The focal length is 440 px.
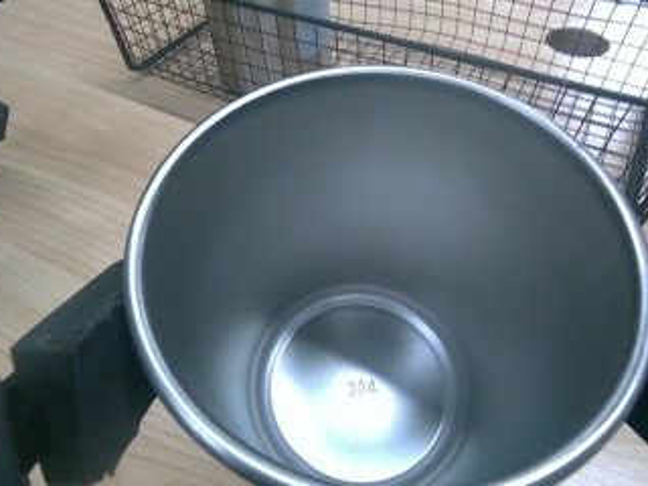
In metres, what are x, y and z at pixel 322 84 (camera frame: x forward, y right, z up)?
(0.088, 0.000, 0.032)

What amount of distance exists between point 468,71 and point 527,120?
28.8 cm

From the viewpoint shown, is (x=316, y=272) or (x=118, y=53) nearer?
(x=316, y=272)

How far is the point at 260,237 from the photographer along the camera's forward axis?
0.320 feet

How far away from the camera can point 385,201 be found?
0.332 ft

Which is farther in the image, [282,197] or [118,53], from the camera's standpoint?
[118,53]

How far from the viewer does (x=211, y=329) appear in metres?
0.089

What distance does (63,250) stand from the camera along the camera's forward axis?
251mm

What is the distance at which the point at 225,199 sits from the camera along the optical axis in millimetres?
88

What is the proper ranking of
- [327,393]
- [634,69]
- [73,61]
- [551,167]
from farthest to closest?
[73,61]
[634,69]
[327,393]
[551,167]

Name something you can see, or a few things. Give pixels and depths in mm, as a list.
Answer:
- steel cup (381, 274): 115 mm

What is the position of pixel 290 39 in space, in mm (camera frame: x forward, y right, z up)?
(287, -21, 133)

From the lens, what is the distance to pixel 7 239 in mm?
258

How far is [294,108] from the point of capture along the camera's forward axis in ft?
0.290

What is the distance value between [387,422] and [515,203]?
56 mm

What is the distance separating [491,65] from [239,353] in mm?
176

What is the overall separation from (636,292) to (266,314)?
2.94 inches

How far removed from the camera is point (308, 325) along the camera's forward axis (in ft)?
0.383
